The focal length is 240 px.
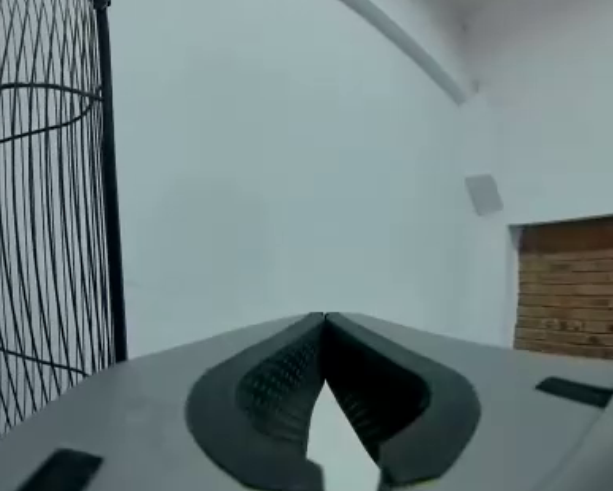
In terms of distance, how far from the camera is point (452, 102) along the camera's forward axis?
1013mm

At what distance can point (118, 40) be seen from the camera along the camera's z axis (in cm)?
30.1

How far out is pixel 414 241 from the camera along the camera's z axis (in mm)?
771

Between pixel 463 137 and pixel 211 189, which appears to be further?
pixel 463 137

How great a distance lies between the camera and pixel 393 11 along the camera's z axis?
0.67 meters

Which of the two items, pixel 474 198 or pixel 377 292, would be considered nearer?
pixel 377 292

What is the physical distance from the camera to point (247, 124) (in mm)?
464

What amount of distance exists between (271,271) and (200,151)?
0.28 meters

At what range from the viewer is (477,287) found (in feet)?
3.43

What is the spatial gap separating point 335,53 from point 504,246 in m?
1.13

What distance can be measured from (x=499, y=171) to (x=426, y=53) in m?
0.71

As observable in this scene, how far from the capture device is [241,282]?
474 mm

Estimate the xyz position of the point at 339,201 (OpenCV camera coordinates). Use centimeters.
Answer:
(8.5, -11.0, 59.9)

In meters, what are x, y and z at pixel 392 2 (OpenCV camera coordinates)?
(0.373, -1.040, 0.677)

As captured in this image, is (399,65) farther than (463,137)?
No

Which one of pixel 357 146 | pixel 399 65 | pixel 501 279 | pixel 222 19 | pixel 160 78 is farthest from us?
pixel 501 279

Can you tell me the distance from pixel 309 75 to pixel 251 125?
24.9cm

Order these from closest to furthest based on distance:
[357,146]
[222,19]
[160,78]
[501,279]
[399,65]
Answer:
1. [160,78]
2. [222,19]
3. [357,146]
4. [399,65]
5. [501,279]

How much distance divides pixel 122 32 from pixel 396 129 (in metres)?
0.83

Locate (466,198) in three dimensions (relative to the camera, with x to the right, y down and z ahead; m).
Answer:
(0.787, -0.205, 1.028)

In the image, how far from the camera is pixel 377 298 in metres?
0.68

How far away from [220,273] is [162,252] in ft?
0.37

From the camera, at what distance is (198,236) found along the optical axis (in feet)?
1.40
